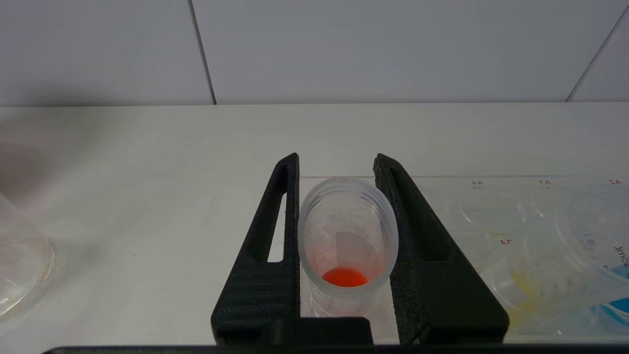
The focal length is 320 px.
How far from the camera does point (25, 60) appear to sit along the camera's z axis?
0.326 m

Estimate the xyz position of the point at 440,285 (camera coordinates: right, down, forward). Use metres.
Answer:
(0.029, 0.025, 0.070)

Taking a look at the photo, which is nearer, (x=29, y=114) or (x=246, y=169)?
(x=246, y=169)

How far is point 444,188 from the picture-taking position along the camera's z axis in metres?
0.267

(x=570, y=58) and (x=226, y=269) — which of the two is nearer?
(x=226, y=269)

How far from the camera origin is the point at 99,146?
1.022 feet

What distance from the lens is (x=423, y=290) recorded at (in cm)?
6.9

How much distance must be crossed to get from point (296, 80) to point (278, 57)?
0.099 ft

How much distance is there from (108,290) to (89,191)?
0.103 m

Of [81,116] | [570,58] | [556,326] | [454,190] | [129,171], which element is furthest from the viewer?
[81,116]

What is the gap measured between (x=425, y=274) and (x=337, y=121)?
0.901 ft

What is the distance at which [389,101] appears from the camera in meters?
0.355

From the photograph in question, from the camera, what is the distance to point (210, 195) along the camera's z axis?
0.266m

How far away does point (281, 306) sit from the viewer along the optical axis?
0.068 meters

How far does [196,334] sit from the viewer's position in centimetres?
18.9

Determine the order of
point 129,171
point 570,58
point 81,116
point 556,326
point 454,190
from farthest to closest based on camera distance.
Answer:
point 81,116 → point 570,58 → point 129,171 → point 454,190 → point 556,326

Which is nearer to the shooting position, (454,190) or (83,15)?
(454,190)

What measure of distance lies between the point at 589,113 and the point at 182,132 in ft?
1.424

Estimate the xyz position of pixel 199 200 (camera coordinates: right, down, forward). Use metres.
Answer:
(-0.092, 0.022, 0.262)

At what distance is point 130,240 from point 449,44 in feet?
1.084

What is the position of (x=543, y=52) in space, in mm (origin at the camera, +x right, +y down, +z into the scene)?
(228, -120, 307)

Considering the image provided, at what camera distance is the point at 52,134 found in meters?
0.326

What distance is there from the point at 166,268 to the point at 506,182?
0.278 meters
